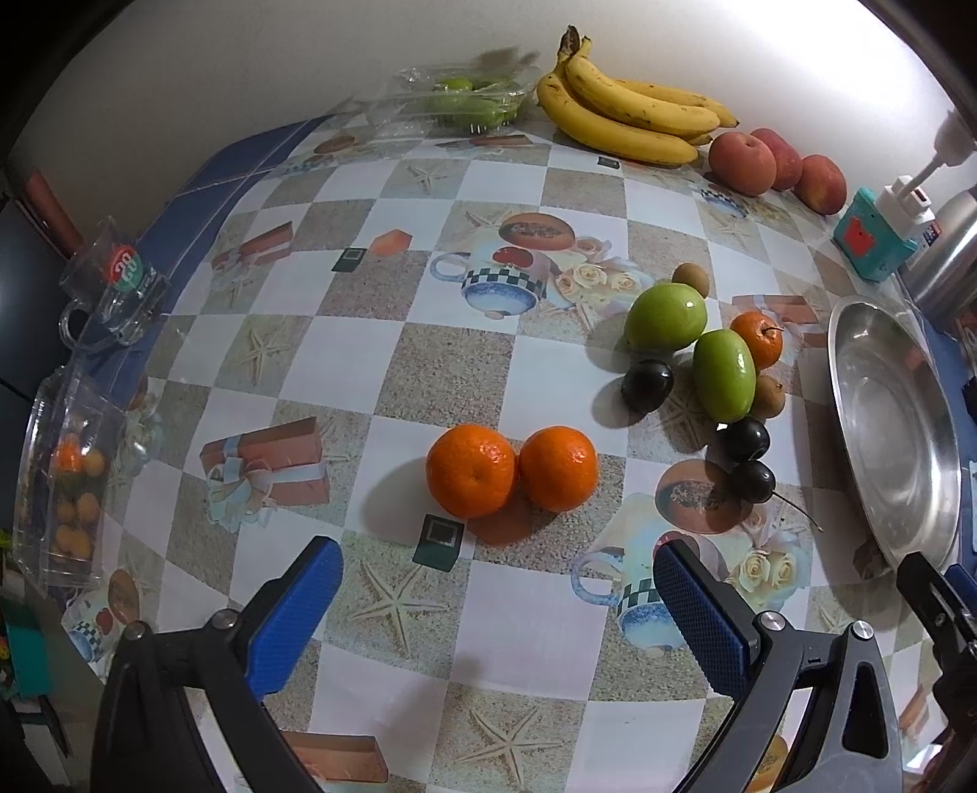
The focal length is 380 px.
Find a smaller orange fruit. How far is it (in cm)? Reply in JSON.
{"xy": [557, 458], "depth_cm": 15.0}
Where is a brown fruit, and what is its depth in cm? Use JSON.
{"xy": [687, 274], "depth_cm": 19.9}
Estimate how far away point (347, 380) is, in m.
0.203
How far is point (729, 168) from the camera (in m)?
0.245
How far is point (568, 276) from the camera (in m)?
0.224
